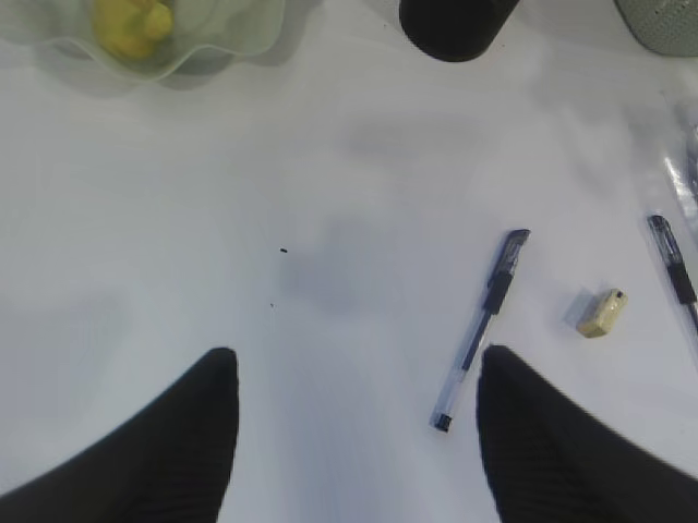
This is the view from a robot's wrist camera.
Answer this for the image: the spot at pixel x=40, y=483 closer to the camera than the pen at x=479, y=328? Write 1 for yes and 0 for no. 1
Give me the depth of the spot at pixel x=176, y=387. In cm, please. ~9.9 cm
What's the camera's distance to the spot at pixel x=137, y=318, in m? ~0.310 m
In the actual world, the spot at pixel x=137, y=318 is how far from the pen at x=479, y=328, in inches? ~8.3 in
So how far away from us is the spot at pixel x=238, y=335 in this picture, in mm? ~318 mm
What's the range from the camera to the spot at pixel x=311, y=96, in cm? ~38.0 cm
